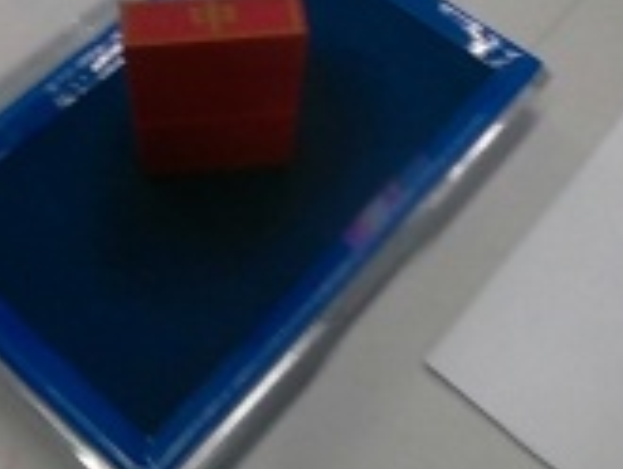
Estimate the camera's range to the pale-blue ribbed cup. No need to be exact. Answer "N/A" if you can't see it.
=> N/A
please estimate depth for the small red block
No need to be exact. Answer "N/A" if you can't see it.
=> Estimated at 15 centimeters.
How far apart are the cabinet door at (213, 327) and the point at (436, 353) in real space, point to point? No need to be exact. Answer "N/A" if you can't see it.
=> N/A
